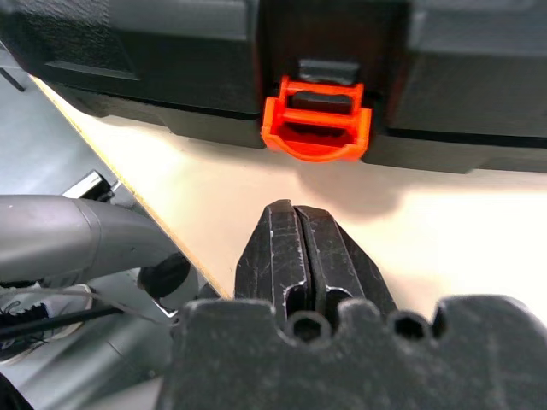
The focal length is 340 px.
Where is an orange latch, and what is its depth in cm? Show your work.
Pixel: (314, 136)
Endpoints: (264, 115), (370, 126)
Apparent span = sqrt((370 - 264)^2 + (126 - 115)^2) = 107 px
Actual span: about 2.7 cm
Distance = focal length * actual span / apparent span = 340 * 2.7 / 107 = 8.6 cm
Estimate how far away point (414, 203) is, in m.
0.118
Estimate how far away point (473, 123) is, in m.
0.084
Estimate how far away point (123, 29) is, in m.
0.081
